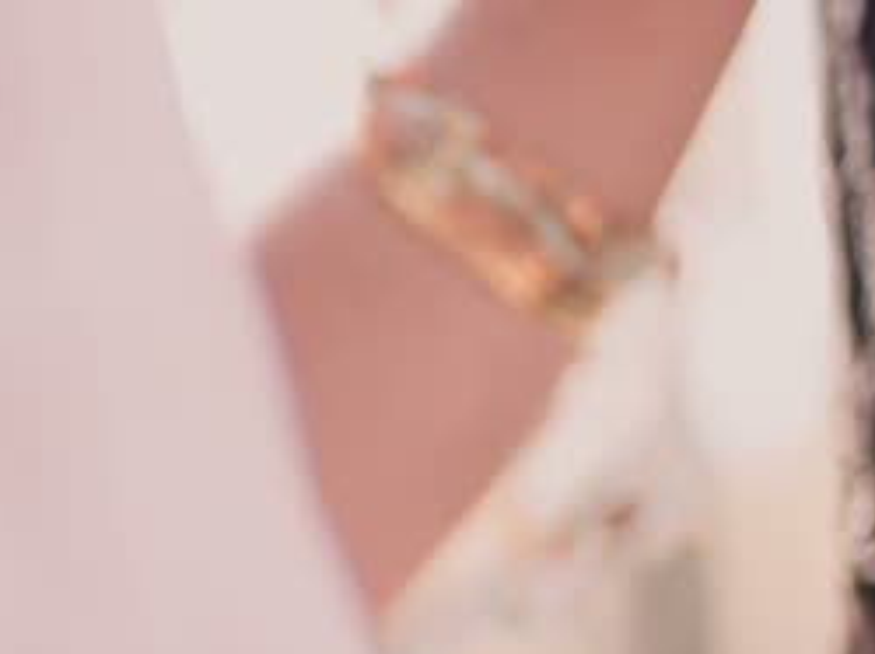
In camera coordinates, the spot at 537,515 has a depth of 34.2 inches.
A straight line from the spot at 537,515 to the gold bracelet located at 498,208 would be 5.1 inches long.
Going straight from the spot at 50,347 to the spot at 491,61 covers 4.7 inches.
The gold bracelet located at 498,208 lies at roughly 29.7 inches from the camera.
